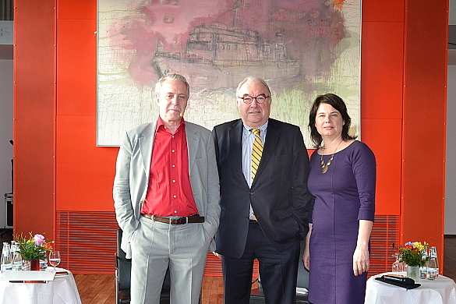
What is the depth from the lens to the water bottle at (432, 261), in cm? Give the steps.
Opposite edges: (432, 246), (433, 280)
Real size across the line of sight ≈ 23.1 cm
Apparent size = √((433 - 432)² + (280 - 246)²) = 34 px
Focal length ≈ 510 px
Distance from the camera = focal length · real size / apparent size = 510 · 23.1 / 34 = 346.5 cm
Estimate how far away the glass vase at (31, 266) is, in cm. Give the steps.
Opposite edges: (22, 265), (39, 265)
Real size across the line of sight ≈ 11.8 cm
Apparent size = 39 - 22 = 17 px
Distance from the camera = focal length · real size / apparent size = 510 · 11.8 / 17 = 354.0 cm
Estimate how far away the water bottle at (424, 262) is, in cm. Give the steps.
Opposite edges: (425, 251), (423, 279)
Real size across the line of sight ≈ 19.4 cm
Apparent size = √((425 - 423)² + (279 - 251)²) = 28 px
Distance from the camera = focal length · real size / apparent size = 510 · 19.4 / 28 = 353.4 cm
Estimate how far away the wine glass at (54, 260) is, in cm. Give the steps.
Opposite edges: (54, 251), (54, 268)
Real size across the line of sight ≈ 12.5 cm
Apparent size = 268 - 251 = 17 px
Distance from the camera = focal length · real size / apparent size = 510 · 12.5 / 17 = 375.0 cm
